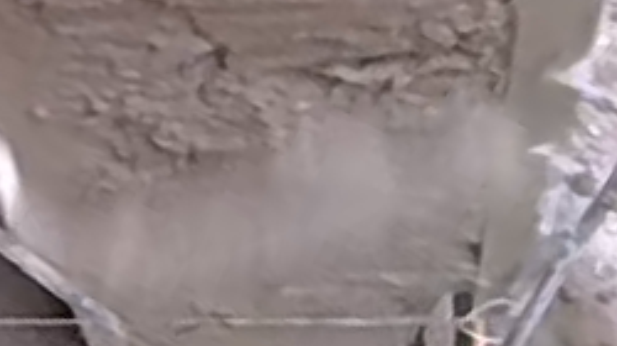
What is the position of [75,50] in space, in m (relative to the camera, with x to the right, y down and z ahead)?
(-0.072, -0.038, 0.426)

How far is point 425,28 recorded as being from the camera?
41.7 cm

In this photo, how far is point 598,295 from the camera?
2.718 ft

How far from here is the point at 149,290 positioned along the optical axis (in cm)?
58.1

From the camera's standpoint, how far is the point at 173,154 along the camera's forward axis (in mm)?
477

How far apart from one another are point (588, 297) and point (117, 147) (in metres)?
0.43

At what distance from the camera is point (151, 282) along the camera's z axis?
571 millimetres

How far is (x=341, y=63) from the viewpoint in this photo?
43.4 cm

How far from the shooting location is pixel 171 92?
1.467 feet

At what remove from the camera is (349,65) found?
0.43 metres

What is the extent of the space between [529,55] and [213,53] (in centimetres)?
9.8

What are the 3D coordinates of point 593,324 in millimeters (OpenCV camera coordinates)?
(166, 88, 818)

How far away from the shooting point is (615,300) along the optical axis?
827mm

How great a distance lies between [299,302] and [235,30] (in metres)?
0.20

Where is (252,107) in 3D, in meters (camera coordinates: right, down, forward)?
(-0.018, -0.021, 0.454)
